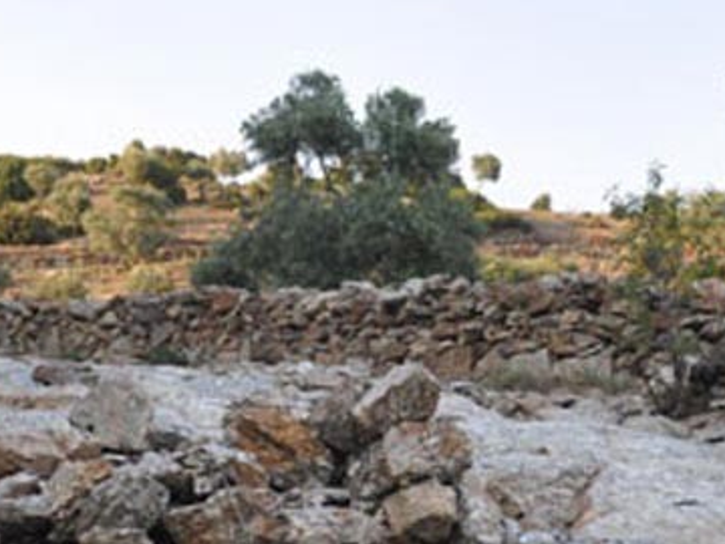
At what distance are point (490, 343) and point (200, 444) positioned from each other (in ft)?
25.9

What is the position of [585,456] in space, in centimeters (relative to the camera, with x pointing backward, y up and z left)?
(-457, -68, -81)

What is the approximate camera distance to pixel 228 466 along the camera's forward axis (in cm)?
337

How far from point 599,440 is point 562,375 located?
5535 mm

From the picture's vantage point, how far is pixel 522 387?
34.4 feet

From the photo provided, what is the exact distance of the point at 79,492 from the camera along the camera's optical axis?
2.98 metres

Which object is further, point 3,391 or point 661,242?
point 661,242

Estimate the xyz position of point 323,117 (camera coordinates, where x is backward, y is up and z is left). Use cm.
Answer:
(-2237, 278, 75)

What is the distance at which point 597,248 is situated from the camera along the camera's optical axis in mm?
27244

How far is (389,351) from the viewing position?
38.7ft

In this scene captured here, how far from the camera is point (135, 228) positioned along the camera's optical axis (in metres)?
26.9

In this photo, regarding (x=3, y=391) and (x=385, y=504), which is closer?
(x=385, y=504)

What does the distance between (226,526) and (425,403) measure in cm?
122

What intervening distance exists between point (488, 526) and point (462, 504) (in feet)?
0.55

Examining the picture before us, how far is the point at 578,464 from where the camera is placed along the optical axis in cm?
431

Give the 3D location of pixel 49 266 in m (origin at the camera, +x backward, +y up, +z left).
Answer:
(-26.16, 0.12, 6.90)

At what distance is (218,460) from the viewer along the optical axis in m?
3.37

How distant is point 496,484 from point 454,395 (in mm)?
3505

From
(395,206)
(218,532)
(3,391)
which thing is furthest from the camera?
(395,206)

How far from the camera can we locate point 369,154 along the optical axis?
22.7 metres

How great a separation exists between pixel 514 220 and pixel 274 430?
27890 millimetres

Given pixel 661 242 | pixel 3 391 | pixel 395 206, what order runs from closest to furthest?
pixel 3 391 → pixel 661 242 → pixel 395 206
